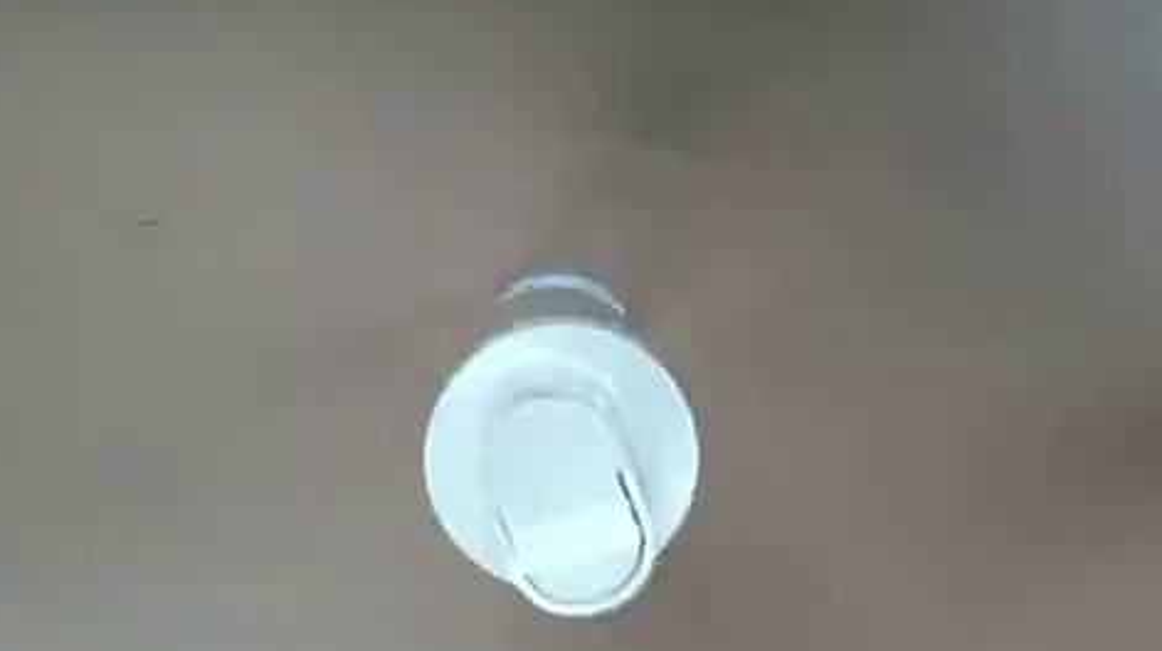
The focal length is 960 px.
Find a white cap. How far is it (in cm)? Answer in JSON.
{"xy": [561, 435], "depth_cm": 17.1}
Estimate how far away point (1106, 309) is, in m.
0.44
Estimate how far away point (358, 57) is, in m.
0.40
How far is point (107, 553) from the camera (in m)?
0.42
